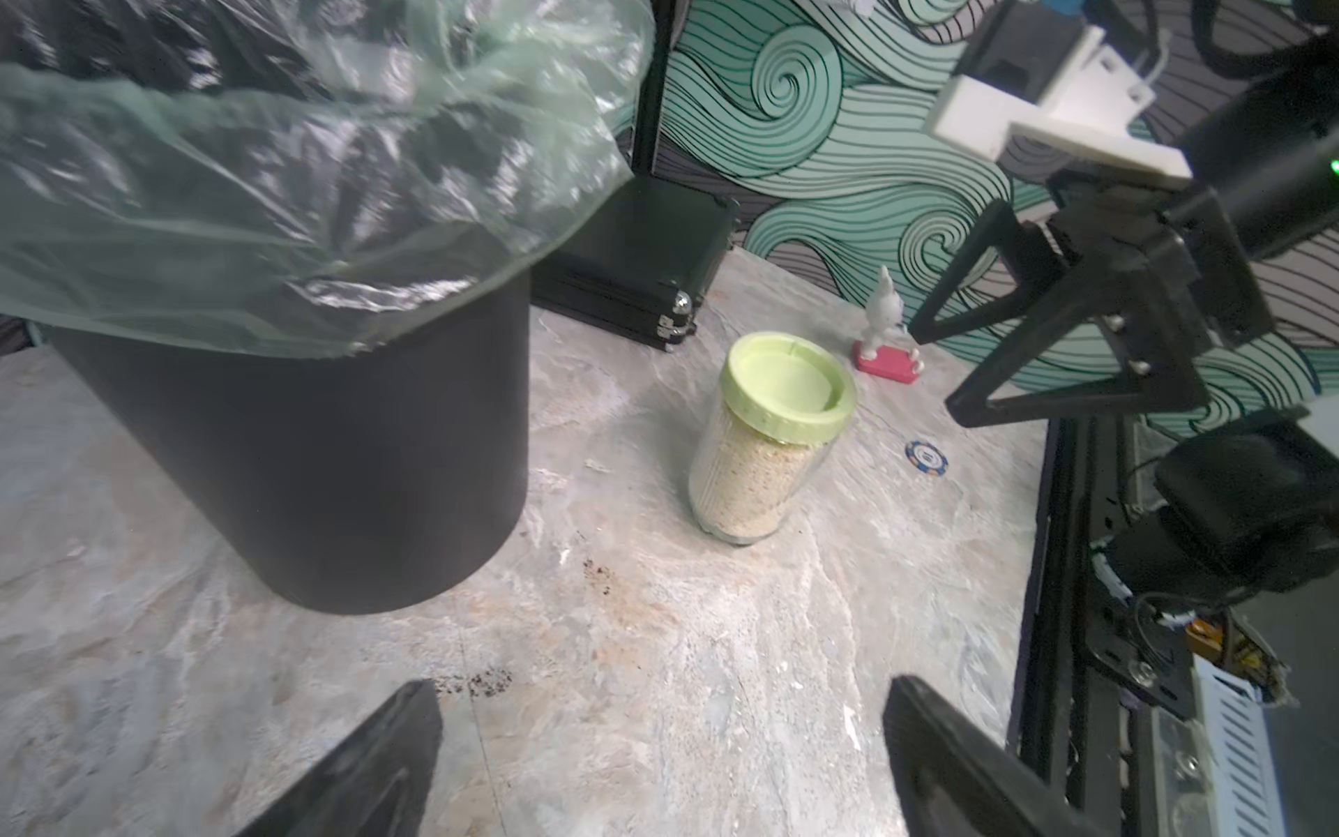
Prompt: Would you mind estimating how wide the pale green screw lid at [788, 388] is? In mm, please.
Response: approx. 76 mm

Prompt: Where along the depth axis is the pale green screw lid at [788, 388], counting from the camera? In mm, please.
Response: approx. 283 mm

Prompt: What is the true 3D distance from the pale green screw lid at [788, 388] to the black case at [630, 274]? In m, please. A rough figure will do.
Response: approx. 0.26 m

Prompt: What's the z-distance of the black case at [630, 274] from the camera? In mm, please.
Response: approx. 481 mm

